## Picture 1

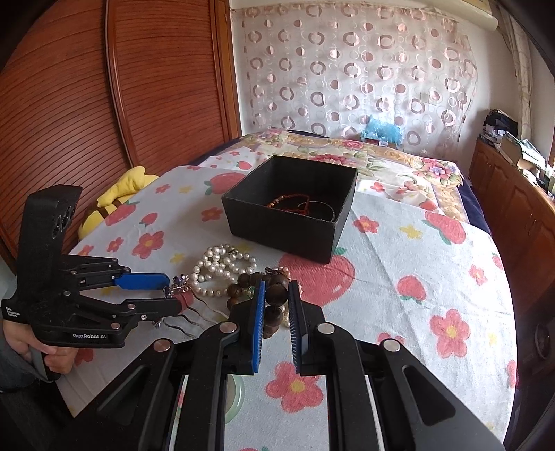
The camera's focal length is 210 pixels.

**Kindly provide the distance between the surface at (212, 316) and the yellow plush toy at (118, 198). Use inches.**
24.5

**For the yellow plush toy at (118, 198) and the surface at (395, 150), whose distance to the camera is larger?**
surface at (395, 150)

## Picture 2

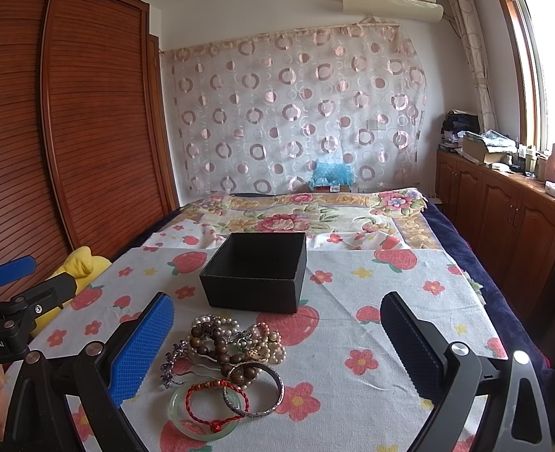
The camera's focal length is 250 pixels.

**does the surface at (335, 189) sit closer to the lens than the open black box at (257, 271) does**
No

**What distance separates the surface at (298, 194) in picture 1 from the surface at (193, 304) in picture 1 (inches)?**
8.0

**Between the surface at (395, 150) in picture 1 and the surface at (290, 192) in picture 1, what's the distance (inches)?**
45.6

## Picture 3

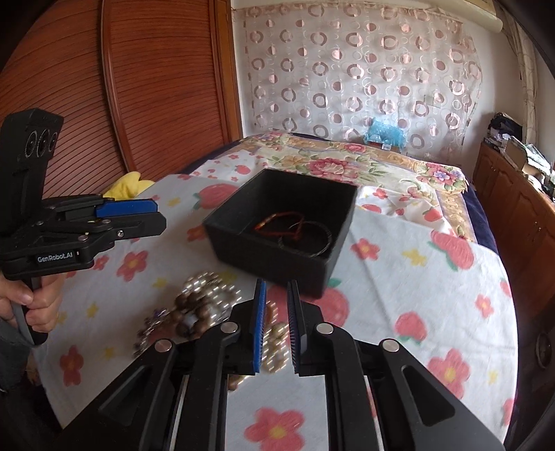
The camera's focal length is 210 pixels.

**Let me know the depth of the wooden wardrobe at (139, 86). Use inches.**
24.5

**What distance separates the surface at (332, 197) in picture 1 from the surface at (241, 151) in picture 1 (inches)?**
37.6

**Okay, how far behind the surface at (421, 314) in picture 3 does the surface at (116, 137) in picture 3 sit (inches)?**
19.3

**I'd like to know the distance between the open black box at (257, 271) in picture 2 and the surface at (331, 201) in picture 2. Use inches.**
43.4

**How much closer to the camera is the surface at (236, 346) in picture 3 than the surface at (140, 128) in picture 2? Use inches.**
43.5

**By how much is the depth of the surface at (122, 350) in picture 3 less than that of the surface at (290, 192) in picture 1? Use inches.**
6.7

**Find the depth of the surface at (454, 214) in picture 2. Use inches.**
65.6

